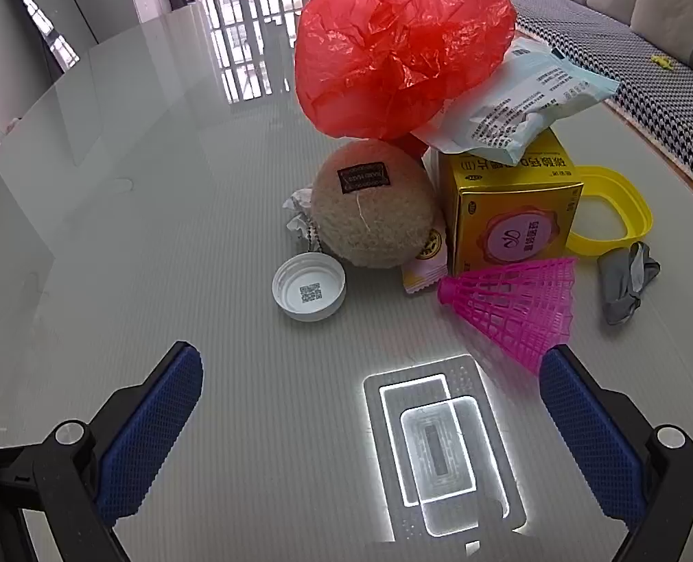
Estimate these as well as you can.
Input: Distance of the fuzzy tan ball at <375, 209> from the lens? I need it in metres. Return JSON.
Output: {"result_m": 0.219}
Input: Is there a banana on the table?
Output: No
Input: Report the depth value at the soft white wipes packet at <523, 99>. I need it in metres. Return JSON.
Output: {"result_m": 0.185}
Input: between the crinkled red plastic bag at <403, 41> and the stiff yellow carton at <509, 209> which is further from camera
Return JSON.
Output: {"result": "stiff yellow carton"}
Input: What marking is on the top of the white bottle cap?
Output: It has a small square code printed on it.
Input: what is distance of the ribbed white bottle cap at <308, 286> to the camera
I need it in metres. Return JSON.
Output: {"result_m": 0.237}
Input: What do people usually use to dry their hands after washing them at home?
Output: A towel
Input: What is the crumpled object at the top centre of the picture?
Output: A red plastic bag
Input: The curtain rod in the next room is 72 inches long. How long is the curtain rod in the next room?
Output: 72 inches
